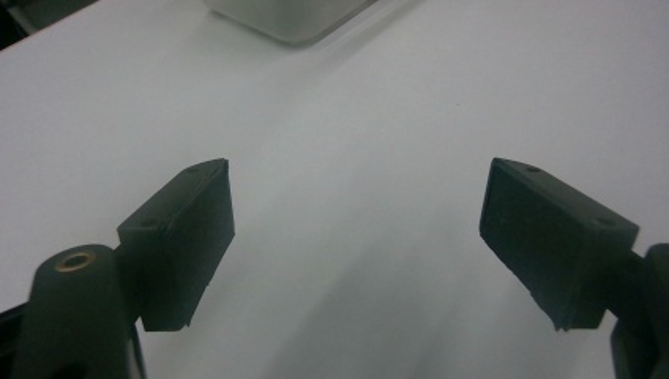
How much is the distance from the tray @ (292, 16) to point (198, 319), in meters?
Around 0.181 meters.

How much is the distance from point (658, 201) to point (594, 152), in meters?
Around 0.030 meters.

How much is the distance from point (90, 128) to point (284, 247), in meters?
Around 0.166 meters.

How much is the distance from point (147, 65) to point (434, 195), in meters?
Around 0.231 meters.

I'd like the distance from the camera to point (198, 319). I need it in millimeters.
133 millimeters.

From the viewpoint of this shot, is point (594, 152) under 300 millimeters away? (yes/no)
yes

